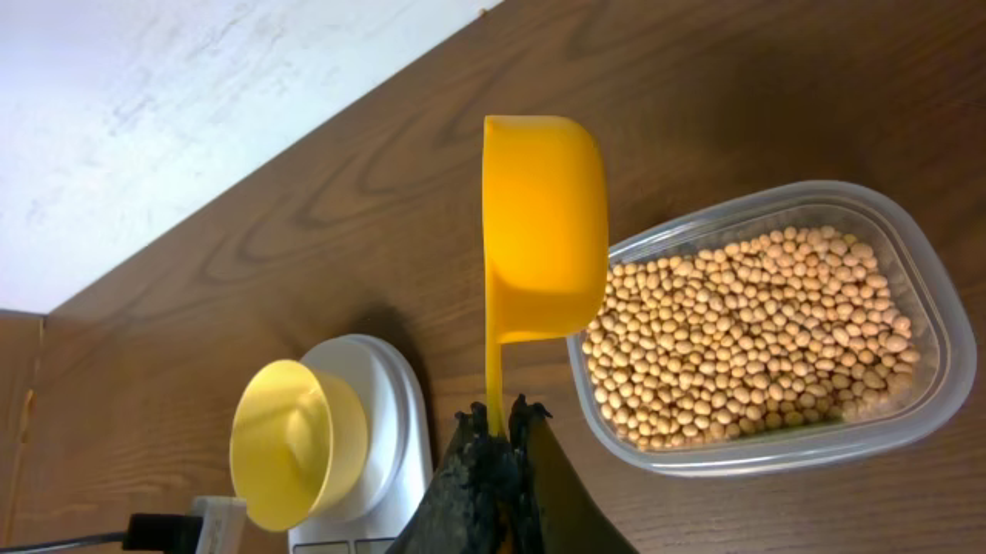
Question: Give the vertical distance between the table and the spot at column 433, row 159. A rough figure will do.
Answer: It's 0 centimeters up.

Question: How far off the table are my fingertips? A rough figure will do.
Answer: I'd estimate 24 centimeters.

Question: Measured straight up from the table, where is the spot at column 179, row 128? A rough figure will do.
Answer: It's 10 centimeters up.

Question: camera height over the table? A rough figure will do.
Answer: It's 32 centimeters up.

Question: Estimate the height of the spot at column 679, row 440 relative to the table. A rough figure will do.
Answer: It's 7 centimeters up.

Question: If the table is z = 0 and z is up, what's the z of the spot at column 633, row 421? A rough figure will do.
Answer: It's 7 centimeters up.

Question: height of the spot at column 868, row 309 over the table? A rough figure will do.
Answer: Its height is 4 centimeters.

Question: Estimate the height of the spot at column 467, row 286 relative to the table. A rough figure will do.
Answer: It's 0 centimeters up.

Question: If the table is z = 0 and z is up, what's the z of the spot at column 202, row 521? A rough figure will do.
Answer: It's 15 centimeters up.

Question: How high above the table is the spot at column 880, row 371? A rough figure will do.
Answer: It's 4 centimeters up.

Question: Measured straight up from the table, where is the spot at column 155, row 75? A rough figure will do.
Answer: It's 15 centimeters up.

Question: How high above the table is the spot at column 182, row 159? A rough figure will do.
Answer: Its height is 7 centimeters.

